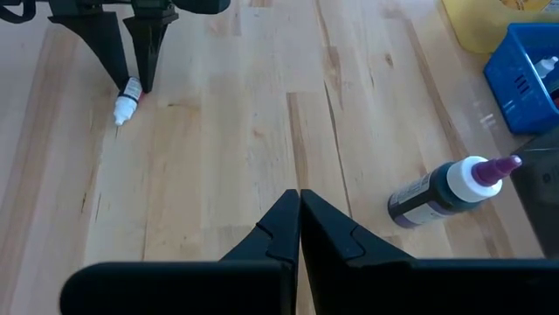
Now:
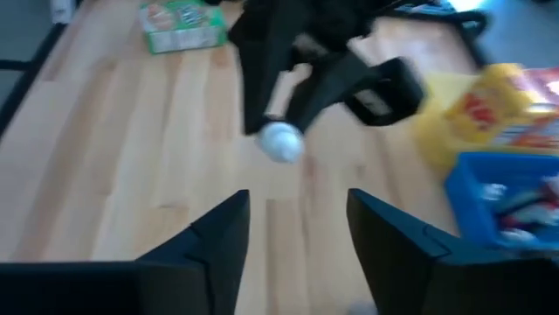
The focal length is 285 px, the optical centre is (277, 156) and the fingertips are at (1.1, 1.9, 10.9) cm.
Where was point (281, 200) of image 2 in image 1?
[304, 93]
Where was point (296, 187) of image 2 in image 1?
[320, 80]
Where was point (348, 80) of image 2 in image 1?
out of view
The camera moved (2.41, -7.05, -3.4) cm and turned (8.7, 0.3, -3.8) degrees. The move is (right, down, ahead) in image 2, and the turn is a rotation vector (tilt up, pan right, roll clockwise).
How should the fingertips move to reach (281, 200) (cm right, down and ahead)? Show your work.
Same point in image 1: (304, 93)
Lens distortion: small
With the camera's turn undone = (304, 93) rotated by (-8.7, -0.3, 3.8) degrees = (305, 139)
Shift in y = 139 - 200 = -61 px
Pixels from centre = 139 - 156 = -17 px
Depth = (focal length * move down - pixels from centre * move ahead) / shift = (285 * (-7.05) - (-17) * (-3.4)) / (-61) = (-2009.25 - 57.8) / (-61) = -2067.05 / (-61) = 33.9 cm
Right of the camera = (x - centre x) * depth / focal length = (281 - 277) * 33.9 / 285 = 0.5 cm
Down from the camera = (y - centre y) * depth / focal length = (200 - 156) * 33.9 / 285 = 5.2 cm
From the fingertips = (right, down, depth) - fingertips = (0.5, 5.2, 33.9) - (1.1, 1.9, 10.9) = (-0.6, 3.3, 23.0) cm
Between the fingers? no
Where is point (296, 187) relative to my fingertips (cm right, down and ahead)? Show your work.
Same point in image 1: (320, 80)
Lens distortion: small
With the camera's turn undone = (320, 80) rotated by (-8.7, -0.3, 3.8) degrees = (321, 128)
Shift in y = 128 - 187 = -59 px
Pixels from centre = 128 - 156 = -28 px
Depth = (focal length * move down - pixels from centre * move ahead) / shift = (285 * (-7.05) - (-28) * (-3.4)) / (-59) = (-2009.25 - 95.2) / (-59) = -2104.45 / (-59) = 35.7 cm
Right of the camera = (x - centre x) * depth / focal length = (296 - 277) * 35.7 / 285 = 2.4 cm
Down from the camera = (y - centre y) * depth / focal length = (187 - 156) * 35.7 / 285 = 3.9 cm
From the fingertips = (right, down, depth) - fingertips = (2.4, 3.9, 35.7) - (1.1, 1.9, 10.9) = (1.3, 2.0, 24.8) cm
Between the fingers? no
